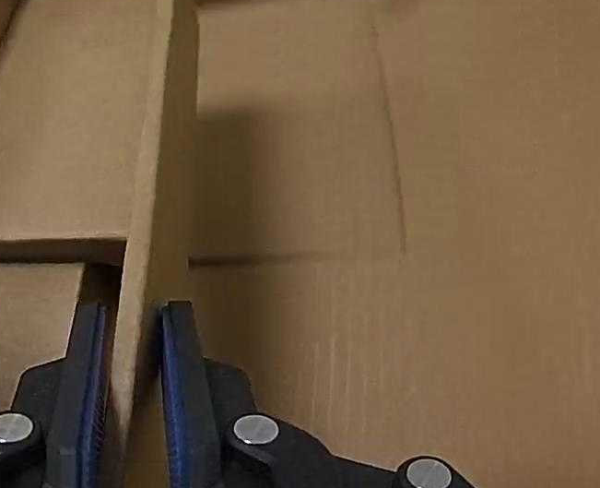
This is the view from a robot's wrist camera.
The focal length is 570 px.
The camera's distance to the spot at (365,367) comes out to 8.3 inches.
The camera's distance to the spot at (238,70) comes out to 11.2 inches.
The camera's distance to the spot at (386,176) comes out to 9.7 inches.
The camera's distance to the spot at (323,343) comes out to 8.5 inches.
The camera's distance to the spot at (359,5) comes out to 11.5 inches.
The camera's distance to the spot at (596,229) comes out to 8.7 inches.
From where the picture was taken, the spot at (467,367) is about 8.1 inches away.
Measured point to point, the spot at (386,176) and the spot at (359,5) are 4.3 inches apart.
